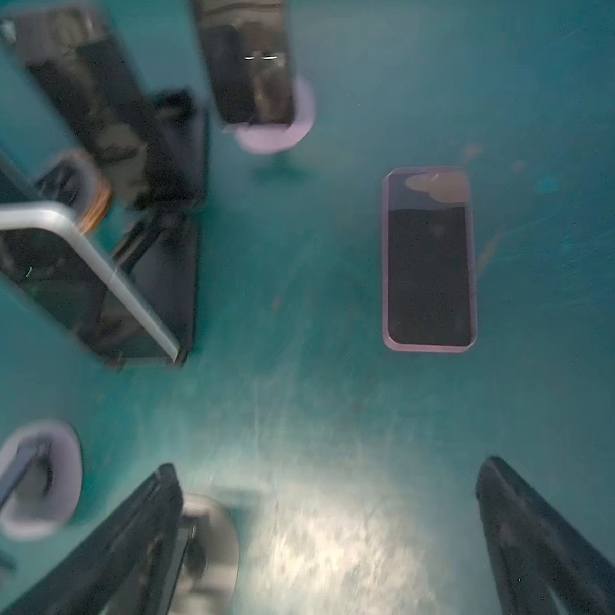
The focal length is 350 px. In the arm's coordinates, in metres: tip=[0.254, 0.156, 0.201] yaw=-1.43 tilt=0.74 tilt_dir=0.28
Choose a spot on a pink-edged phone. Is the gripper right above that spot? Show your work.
Pink-edged phone: pixel (429, 260)
Where the gripper would land: (349, 416)
Gap right in the picture ≈ 0.071 m
Gap up in the picture ≈ 0.117 m
Picture right, in the arm's axes = (cos(yaw), sin(yaw)) = (cos(-1.43), sin(-1.43)) = (0.140, -0.990)
Picture up, in the arm's axes = (-sin(yaw), cos(yaw)) = (0.990, 0.140)
Move = gap right × picture right + gap up × picture up = 0.071 × (0.140, -0.990) + 0.117 × (0.990, 0.140) = (0.126, -0.054) m
Goal = tip + move = (0.254, 0.156) + (0.126, -0.054) = (0.380, 0.102) m
Distance to move = √(0.126² + (-0.054)²) = 0.137 m
Lined up (within 0.02 m)? 0.137 ≥ 0.02, so no
